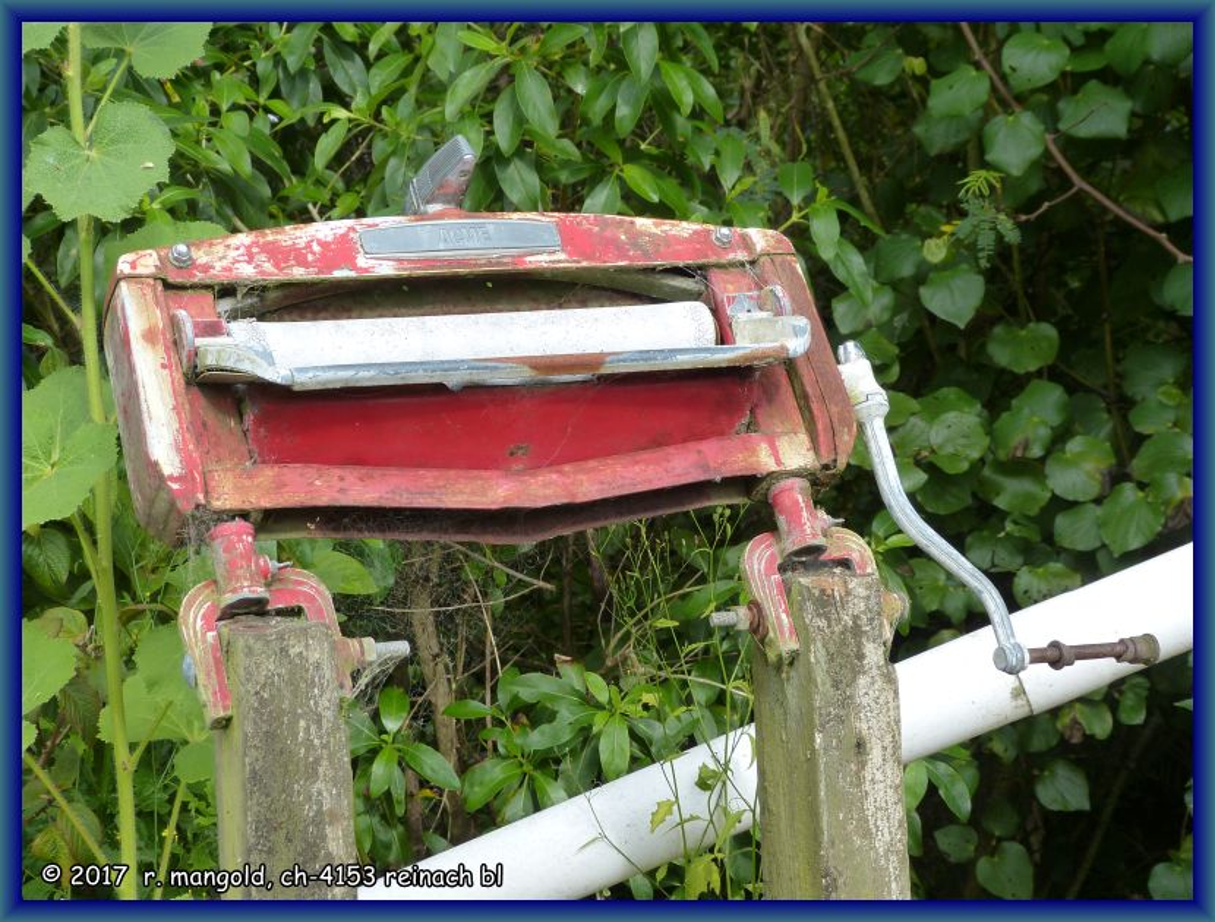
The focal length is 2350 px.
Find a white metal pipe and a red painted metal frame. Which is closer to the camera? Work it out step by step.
White metal pipe: pixel (927, 726), depth ≈ 154.4 cm
Red painted metal frame: pixel (469, 428), depth ≈ 129.6 cm
Comparison: 129.6 < 154.4
Answer: red painted metal frame
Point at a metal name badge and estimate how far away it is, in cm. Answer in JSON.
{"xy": [460, 239], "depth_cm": 132.7}
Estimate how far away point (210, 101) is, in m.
1.84
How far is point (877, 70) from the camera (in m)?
2.05
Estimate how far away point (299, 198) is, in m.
1.84
